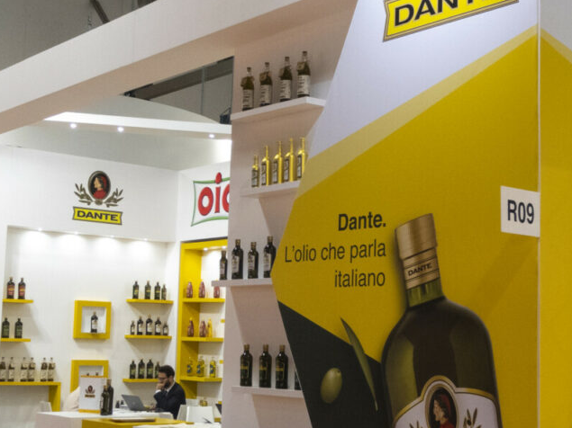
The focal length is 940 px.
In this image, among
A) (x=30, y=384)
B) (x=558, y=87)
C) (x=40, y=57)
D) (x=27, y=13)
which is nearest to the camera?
(x=558, y=87)

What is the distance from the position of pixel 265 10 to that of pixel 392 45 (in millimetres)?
1034

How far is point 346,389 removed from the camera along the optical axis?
4.11 meters

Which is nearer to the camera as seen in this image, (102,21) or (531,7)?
(531,7)

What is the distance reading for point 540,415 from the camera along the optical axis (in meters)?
3.26

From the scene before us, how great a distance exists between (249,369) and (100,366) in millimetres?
6126

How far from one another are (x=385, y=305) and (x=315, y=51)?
1.65 m

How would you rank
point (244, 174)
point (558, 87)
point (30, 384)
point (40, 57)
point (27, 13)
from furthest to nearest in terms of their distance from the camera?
point (27, 13), point (30, 384), point (40, 57), point (244, 174), point (558, 87)

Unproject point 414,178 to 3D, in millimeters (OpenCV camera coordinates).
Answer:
(541, -149, 3908)

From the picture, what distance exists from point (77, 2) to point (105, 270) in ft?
17.1

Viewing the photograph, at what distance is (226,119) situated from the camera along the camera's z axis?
1109cm

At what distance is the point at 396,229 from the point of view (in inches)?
156

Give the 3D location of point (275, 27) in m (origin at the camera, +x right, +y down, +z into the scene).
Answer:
(-0.05, -1.01, 5.16)

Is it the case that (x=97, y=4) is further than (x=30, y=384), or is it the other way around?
(x=97, y=4)

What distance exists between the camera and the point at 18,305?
10.6 metres

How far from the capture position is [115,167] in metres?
11.2

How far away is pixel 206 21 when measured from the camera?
5311 mm

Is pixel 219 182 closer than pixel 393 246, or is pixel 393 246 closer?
pixel 393 246

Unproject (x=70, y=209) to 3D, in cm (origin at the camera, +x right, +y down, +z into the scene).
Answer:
(-241, -4, 1084)

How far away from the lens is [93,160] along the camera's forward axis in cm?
1105

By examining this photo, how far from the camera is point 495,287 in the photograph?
3501 mm

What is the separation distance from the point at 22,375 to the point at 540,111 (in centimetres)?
822

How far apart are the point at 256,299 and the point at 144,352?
252 inches
